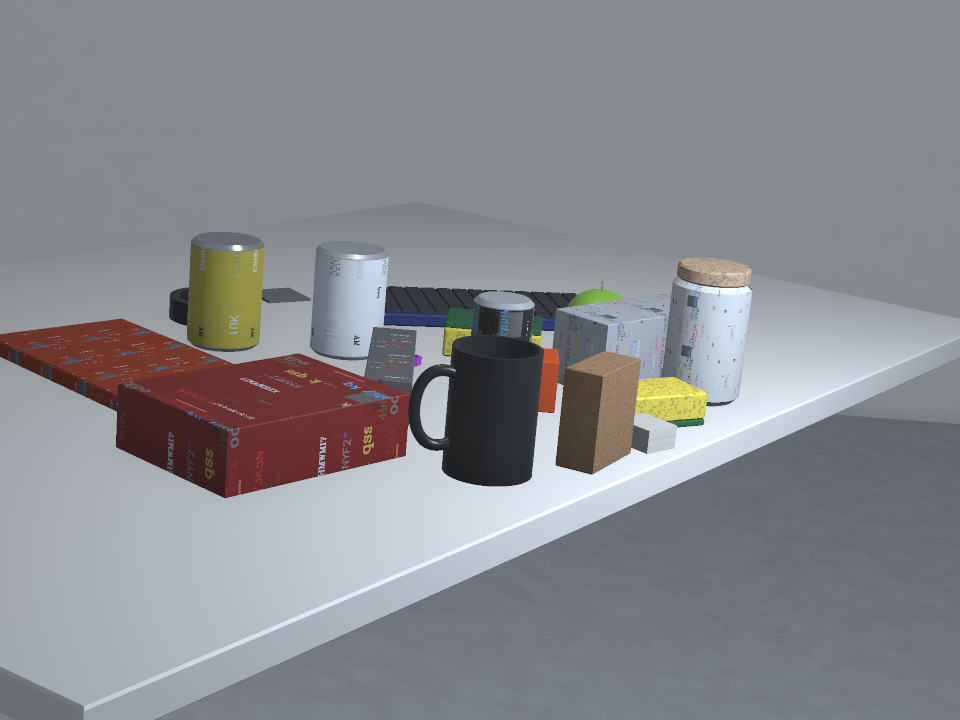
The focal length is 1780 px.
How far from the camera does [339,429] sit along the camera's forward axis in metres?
1.462

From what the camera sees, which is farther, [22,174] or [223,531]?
[22,174]

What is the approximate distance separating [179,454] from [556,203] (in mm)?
3549

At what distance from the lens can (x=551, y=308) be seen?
2033 millimetres

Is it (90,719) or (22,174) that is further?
(22,174)

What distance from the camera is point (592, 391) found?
1.507 metres

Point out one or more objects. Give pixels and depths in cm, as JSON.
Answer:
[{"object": "can", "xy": [347, 298], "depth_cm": 178.8}, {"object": "jar", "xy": [709, 326], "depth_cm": 173.2}]

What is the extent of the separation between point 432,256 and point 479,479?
899 mm

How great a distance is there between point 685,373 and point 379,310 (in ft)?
1.040

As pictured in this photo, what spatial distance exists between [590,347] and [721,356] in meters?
0.128

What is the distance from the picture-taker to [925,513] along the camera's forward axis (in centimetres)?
430.6

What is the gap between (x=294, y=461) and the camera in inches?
56.45

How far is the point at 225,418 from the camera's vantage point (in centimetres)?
140.3

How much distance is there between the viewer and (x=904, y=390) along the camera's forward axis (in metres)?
5.066

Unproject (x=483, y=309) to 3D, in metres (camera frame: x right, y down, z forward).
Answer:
(0.003, -0.043, 1.530)

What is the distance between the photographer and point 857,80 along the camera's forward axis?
4.832 meters

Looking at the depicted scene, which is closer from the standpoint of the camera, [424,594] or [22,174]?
[424,594]

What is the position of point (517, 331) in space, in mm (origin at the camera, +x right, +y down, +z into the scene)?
(32, -25, 1532)
